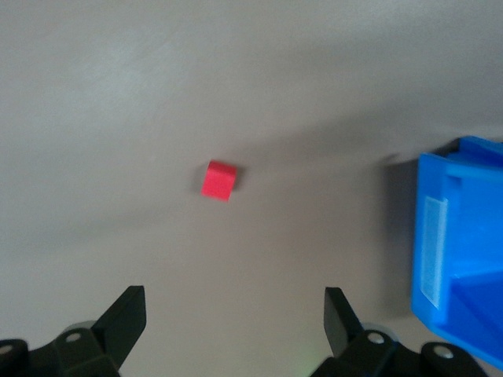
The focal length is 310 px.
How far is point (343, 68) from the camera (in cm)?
33.6
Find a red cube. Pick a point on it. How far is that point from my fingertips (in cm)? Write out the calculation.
Where the fingertips would meet: pixel (234, 306), depth ≈ 16.4 cm
Red cube: pixel (221, 174), depth ≈ 35.6 cm
Ahead = object depth - fingertip depth = 35.6 - 16.4 = 19.2 cm
Right of the fingertips ≈ -2.8 cm
Down from the fingertips ≈ -8.2 cm
Straight-line distance = sqrt(ahead^2 + right^2 + down^2) = sqrt(19.2^2 + (-2.8)^2 + (-8.2)^2) = 21.1 cm
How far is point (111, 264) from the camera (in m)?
0.421
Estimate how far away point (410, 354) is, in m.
0.103
